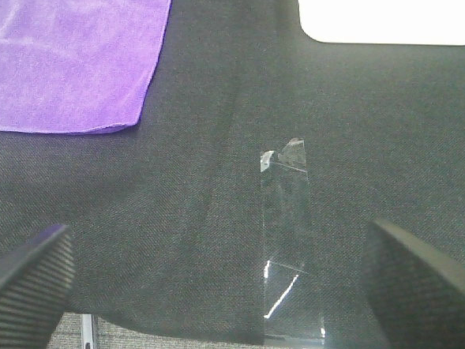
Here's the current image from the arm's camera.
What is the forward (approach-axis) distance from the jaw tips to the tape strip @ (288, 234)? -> I'd say 7.4 inches.
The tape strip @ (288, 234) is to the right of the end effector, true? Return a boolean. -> true
